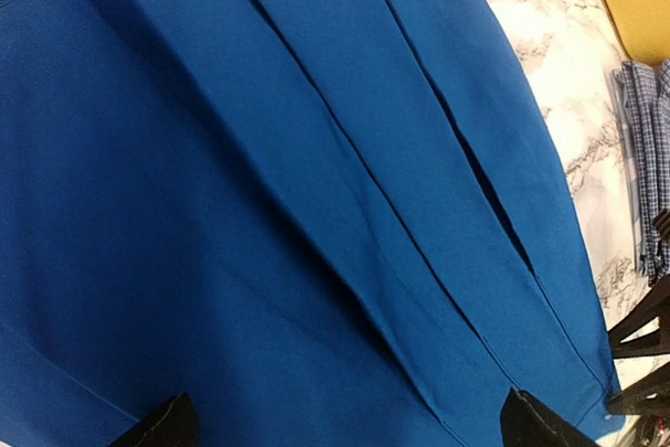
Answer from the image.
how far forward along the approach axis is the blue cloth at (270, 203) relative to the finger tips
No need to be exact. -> 6 cm
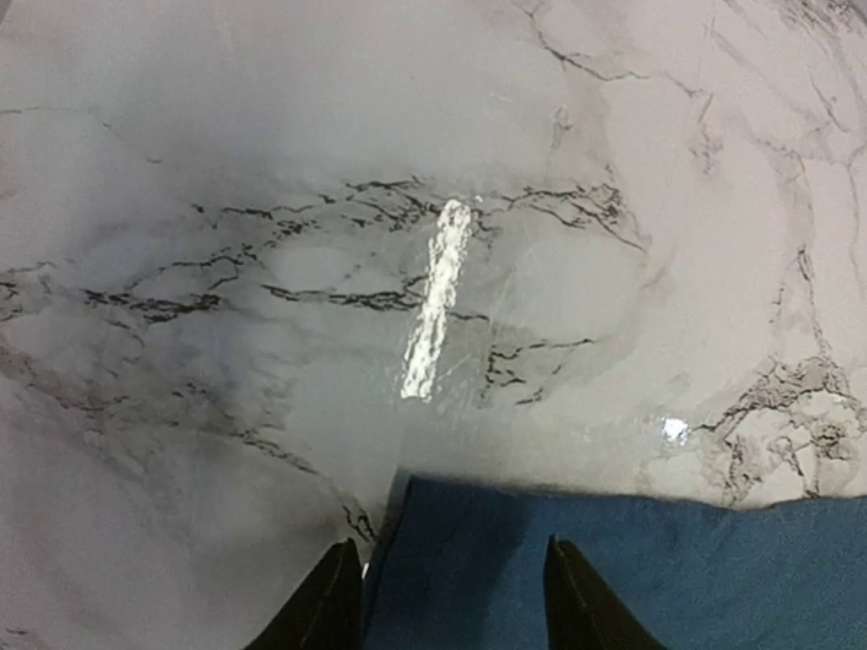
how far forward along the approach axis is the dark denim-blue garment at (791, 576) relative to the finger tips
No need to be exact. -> 3 cm
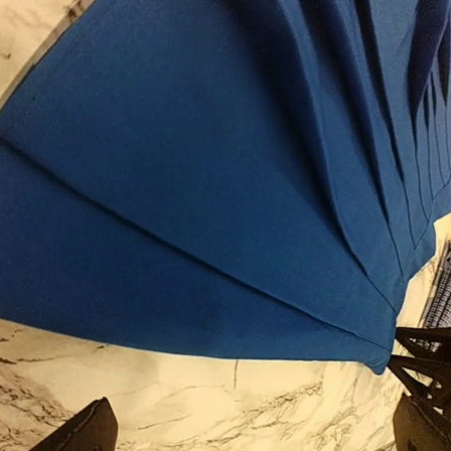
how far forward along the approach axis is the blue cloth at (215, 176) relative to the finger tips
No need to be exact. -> 7 cm
